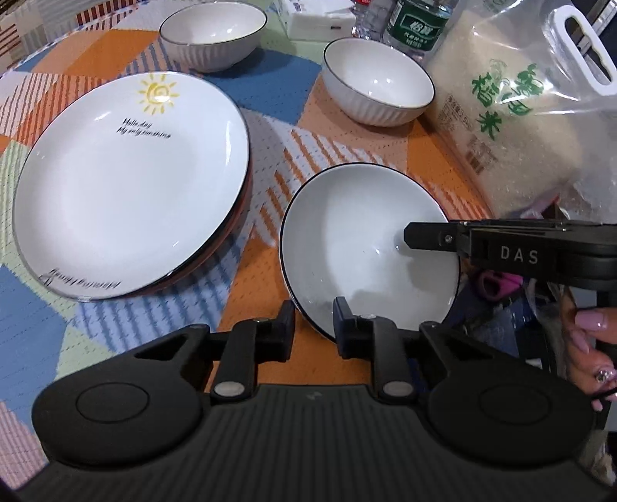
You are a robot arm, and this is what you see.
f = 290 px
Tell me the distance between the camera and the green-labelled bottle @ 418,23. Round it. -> 24 centimetres.
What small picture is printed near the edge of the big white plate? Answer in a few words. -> A yellow sun
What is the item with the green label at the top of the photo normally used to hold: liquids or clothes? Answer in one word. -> Liquids
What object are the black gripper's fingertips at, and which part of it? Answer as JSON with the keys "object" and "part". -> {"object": "white bowl", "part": "rim"}
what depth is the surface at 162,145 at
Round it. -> 20 centimetres.
